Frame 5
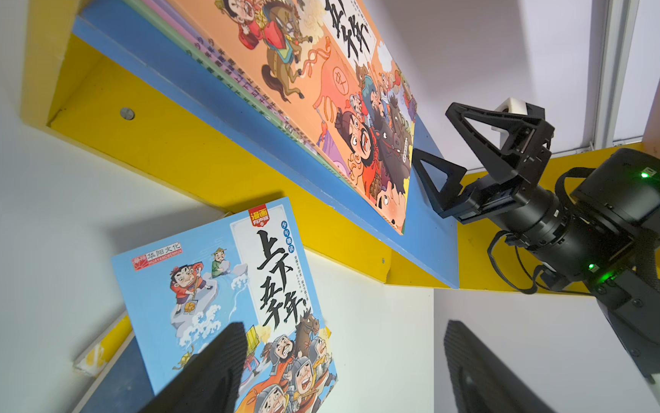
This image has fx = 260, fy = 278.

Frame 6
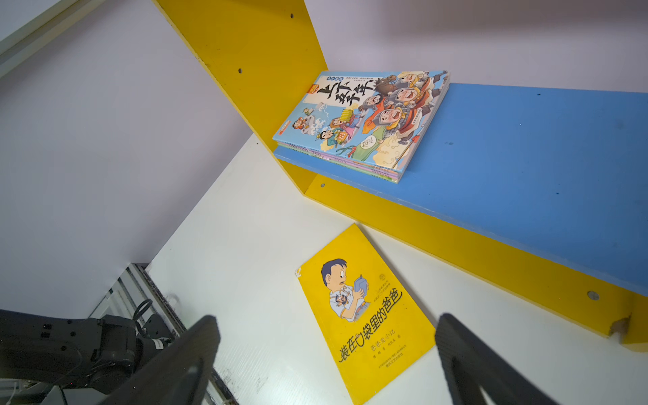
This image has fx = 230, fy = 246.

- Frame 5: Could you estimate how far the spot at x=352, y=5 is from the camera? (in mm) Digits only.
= 209
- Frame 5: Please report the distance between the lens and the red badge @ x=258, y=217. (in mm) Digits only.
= 287
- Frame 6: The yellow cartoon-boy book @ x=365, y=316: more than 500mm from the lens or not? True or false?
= false
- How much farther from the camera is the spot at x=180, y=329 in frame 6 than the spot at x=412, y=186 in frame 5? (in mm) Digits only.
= 152
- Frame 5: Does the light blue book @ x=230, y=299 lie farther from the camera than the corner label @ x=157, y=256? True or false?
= true
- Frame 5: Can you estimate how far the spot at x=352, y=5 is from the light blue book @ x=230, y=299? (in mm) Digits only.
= 271
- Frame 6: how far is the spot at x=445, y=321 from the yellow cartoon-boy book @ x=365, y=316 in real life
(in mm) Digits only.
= 293
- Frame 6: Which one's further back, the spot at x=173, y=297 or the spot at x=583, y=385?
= spot at x=173, y=297
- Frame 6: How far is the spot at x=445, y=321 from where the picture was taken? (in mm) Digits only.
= 88
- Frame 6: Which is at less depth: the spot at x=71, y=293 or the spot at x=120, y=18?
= spot at x=120, y=18
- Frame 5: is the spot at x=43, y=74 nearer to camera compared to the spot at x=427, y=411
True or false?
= true
